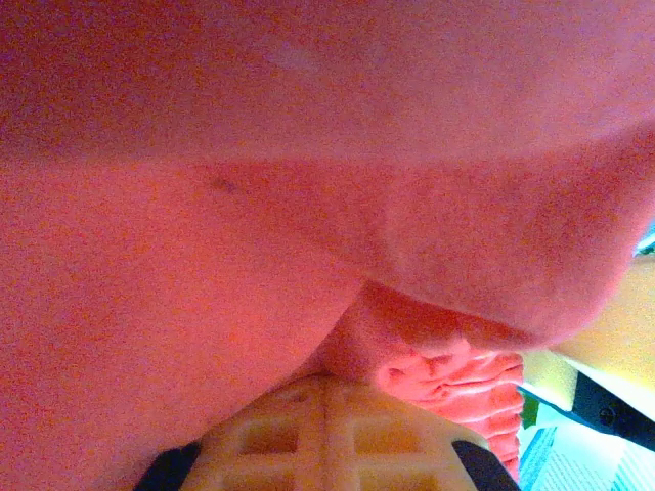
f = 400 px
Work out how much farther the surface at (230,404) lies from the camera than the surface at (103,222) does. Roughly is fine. about 2 cm
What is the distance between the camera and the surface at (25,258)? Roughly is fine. about 4 cm
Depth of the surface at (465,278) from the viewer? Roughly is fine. about 7 cm
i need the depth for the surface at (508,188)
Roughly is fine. about 6 cm
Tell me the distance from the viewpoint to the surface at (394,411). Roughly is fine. about 7 cm
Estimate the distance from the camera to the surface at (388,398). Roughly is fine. about 8 cm
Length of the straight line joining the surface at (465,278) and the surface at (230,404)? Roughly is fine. about 5 cm
